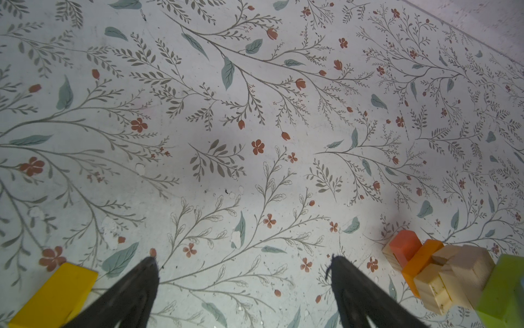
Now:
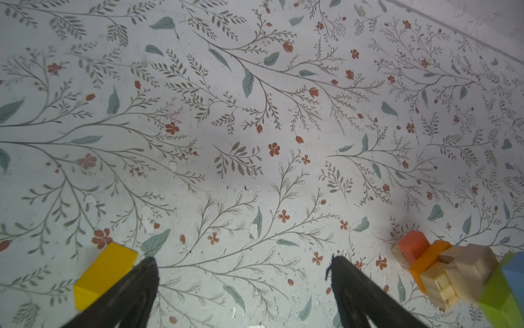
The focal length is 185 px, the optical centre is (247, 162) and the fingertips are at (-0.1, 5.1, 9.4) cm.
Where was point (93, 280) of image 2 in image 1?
[40, 311]
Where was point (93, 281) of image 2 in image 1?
[39, 311]
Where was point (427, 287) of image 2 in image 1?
[421, 291]
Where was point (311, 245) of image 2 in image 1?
[300, 250]
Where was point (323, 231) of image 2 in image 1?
[312, 234]
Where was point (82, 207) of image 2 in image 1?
[26, 222]
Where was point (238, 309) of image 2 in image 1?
[219, 327]
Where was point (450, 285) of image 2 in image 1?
[444, 289]
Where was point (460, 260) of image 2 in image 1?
[455, 264]
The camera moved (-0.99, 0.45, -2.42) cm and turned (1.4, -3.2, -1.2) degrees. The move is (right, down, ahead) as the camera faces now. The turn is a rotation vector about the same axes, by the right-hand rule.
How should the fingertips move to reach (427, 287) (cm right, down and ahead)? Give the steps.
Match in image 1: (421, 291)
Lens distortion: small
With the camera's turn undone = (421, 291) rotated by (-1.4, 3.2, 1.2) degrees = (442, 310)
Disparity in y = 310 − 287 = 23 px
Pixels from centre = 310 − 162 = 148 px
Depth = (focal length × move down − pixels from centre × move ahead) / disparity = (185 × 0.45 − 148 × (-2.42)) / 23 = (83.25 − (-358.16)) / 23 = 441.41 / 23 = 19.2 cm
Right of the camera ≈ 18.9 cm
Down from the camera ≈ 12.2 cm
Offset = (right, down, depth) − fingertips = (18.9, 12.2, 19.2) − (-0.1, 5.1, 9.4) = (19.0, 7.1, 9.8) cm
Between the fingers? no
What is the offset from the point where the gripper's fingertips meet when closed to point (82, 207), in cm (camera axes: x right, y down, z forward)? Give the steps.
Match in image 1: (26, 222)
Lens distortion: small
With the camera's turn undone = (26, 222) rotated by (-1.4, 3.2, 1.2) degrees = (47, 219)
Disparity in x = 47 − 82 = -35 px
Pixels from centre = 47 − 247 = -200 px
Depth = (focal length × move right − pixels from centre × move ahead) / disparity = (185 × (-0.99) − (-200) × (-2.42)) / (-35) = (-183.15 − 484) / (-35) = -667.15 / (-35) = 19.1 cm
Right of the camera ≈ -17.0 cm
Down from the camera ≈ 4.4 cm
Offset = (right, down, depth) − fingertips = (-17.0, 4.4, 19.1) − (-0.1, 5.1, 9.4) = (-16.9, -0.7, 9.7) cm
Between the fingers? no
